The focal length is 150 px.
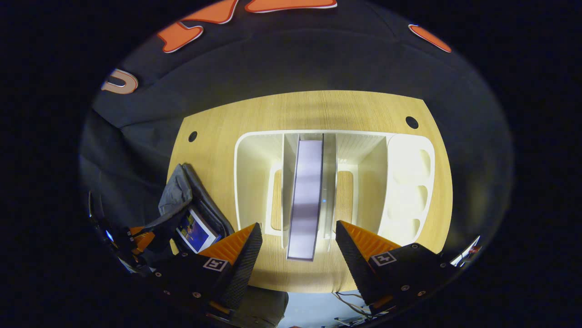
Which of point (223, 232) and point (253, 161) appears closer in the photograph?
point (253, 161)

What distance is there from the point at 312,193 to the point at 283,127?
32.9cm

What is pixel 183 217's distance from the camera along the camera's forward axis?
369 millimetres

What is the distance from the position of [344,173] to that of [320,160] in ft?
0.733

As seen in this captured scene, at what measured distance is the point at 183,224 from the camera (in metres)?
0.365

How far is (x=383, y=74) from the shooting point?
272 millimetres

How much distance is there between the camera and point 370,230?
218mm

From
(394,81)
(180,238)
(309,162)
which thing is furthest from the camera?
(180,238)

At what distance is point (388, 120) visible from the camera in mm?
372

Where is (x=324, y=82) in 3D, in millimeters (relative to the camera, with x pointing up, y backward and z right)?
(300, -374, 100)

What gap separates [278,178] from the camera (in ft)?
1.237

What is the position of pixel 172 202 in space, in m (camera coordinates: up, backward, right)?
(-0.135, -0.361, -0.411)

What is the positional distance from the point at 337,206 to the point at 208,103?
61.0cm

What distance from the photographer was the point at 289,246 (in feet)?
0.437

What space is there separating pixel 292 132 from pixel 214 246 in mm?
189

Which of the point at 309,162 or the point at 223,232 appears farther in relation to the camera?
the point at 223,232

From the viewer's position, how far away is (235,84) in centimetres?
36.6
